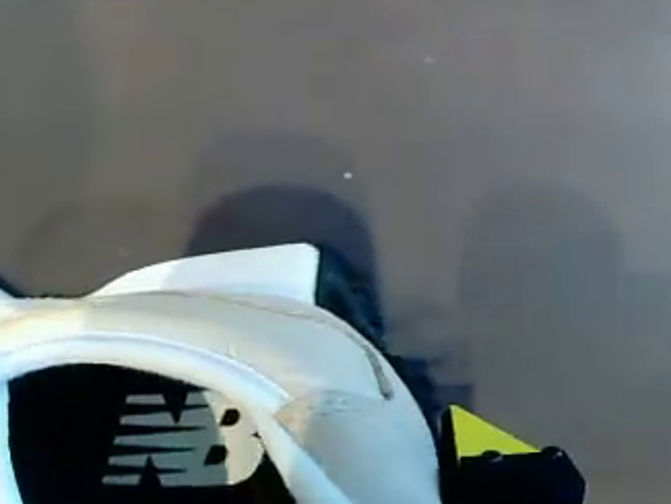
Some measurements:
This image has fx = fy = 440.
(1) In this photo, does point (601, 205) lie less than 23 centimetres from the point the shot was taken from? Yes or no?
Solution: Yes.
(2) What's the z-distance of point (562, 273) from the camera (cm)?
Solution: 16.9 centimetres.
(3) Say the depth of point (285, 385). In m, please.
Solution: 0.076 metres.
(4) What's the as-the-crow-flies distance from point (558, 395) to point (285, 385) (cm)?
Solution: 15.1 centimetres.
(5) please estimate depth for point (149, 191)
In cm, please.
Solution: 15.1 centimetres.
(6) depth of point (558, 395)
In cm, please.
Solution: 17.2 centimetres.
